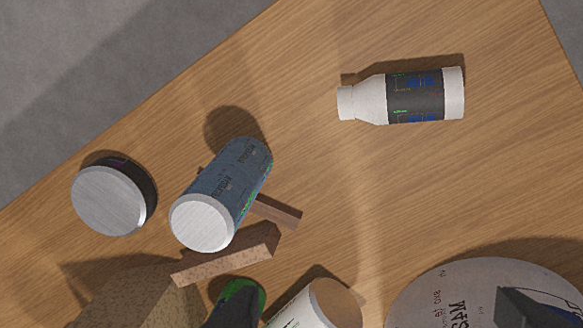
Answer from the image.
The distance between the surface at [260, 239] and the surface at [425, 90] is 221 mm.
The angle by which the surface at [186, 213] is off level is 0 deg.
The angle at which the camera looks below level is 64 deg.
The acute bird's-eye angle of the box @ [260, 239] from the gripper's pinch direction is 27 deg.
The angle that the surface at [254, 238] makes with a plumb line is 0 deg.
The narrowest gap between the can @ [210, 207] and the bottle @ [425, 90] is 85 mm.
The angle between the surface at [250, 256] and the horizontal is 0 deg.
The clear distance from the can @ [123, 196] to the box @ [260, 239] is 57 mm.
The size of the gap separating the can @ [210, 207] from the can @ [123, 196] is 85 mm.
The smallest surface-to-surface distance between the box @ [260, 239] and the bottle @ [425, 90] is 145 mm.
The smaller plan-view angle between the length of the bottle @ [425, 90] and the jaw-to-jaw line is 9 deg.
